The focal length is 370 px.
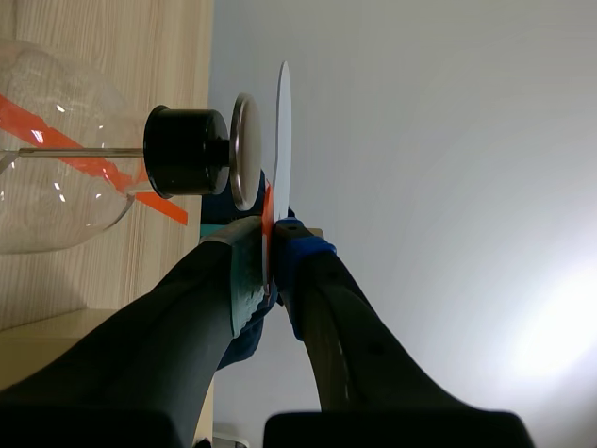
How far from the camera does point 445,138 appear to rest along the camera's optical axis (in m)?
1.056

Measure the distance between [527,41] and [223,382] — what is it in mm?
1809

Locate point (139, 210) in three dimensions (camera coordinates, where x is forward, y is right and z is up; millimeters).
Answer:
(395, -170, 14)

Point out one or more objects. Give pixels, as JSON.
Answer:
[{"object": "paddle", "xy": [282, 140]}]

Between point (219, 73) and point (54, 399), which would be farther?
point (219, 73)

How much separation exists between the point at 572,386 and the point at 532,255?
886mm

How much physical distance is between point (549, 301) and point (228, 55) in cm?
139.9

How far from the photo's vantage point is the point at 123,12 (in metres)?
0.350

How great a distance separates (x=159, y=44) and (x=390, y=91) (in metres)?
0.717

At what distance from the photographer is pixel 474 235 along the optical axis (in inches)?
47.74

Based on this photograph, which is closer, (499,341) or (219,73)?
(219,73)

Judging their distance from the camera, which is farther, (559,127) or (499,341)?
(499,341)

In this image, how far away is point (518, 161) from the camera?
1081 millimetres

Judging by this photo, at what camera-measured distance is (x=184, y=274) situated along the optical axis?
0.087 meters

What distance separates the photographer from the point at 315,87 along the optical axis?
0.994 meters

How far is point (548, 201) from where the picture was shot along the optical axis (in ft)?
3.732

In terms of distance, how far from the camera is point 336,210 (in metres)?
1.184

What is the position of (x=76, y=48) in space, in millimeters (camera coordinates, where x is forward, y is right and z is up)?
(286, -172, 137)
